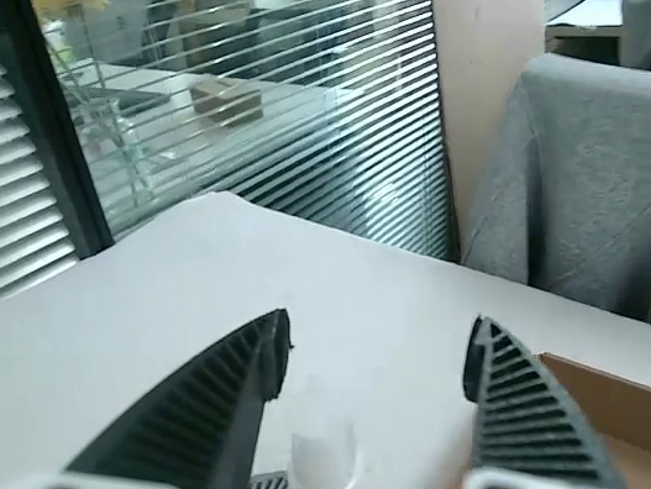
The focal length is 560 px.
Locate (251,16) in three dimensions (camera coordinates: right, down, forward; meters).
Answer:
(-0.107, -0.330, 0.802)

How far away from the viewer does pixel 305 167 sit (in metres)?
0.96

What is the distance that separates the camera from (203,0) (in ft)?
2.43

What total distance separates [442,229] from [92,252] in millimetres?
829

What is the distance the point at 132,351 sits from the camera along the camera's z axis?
20.89 inches

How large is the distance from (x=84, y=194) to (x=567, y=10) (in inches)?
49.61

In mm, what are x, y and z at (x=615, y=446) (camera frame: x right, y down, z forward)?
(185, 129, 370)

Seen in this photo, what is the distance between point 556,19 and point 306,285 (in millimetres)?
1082

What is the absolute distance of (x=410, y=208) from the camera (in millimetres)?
1210

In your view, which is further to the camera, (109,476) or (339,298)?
(339,298)

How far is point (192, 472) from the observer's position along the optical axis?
8.6cm

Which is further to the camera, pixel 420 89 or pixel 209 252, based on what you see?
pixel 420 89

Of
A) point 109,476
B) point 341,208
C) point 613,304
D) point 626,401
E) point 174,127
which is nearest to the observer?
point 109,476

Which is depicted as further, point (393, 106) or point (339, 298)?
point (393, 106)

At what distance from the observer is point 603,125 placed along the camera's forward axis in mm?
433

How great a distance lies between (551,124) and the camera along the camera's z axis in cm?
46.6

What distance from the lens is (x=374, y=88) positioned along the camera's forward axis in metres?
1.03

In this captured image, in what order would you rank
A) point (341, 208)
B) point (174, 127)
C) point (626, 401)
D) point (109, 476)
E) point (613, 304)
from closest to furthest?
point (109, 476) < point (626, 401) < point (613, 304) < point (174, 127) < point (341, 208)

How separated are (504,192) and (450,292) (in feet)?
0.35

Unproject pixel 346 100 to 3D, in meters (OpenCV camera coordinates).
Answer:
(0.037, -0.255, 0.990)

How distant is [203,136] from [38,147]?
0.771 feet

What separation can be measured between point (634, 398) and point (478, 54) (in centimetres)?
83.3

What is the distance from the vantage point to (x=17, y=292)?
0.65 m
